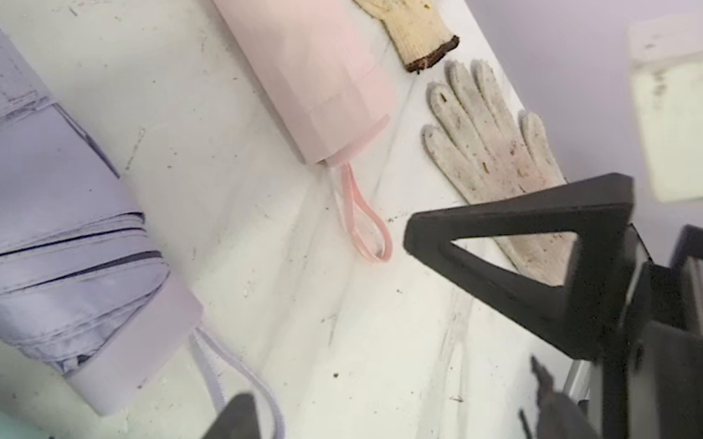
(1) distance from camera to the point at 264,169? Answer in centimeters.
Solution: Its depth is about 33.0 centimeters.
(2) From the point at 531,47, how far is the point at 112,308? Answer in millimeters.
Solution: Approximately 460 millimeters.
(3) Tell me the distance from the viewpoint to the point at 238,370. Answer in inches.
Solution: About 11.8 inches.
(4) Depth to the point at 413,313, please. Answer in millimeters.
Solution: 379 millimeters, roughly.
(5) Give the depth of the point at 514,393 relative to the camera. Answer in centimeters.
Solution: It's about 42.5 centimeters away.
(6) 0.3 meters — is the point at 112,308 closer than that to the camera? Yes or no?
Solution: yes
